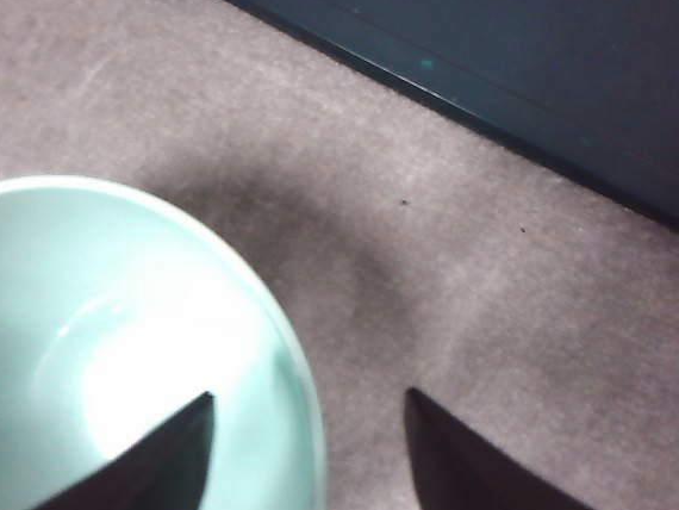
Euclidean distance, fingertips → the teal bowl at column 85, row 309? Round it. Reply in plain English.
About 8 centimeters from the teal bowl.
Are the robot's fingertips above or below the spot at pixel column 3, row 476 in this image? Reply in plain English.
In the image, the robot's fingertips are above the spot at pixel column 3, row 476.
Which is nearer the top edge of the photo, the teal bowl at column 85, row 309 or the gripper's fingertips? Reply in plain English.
The teal bowl at column 85, row 309 is nearer the top of the photo than the gripper's fingertips.
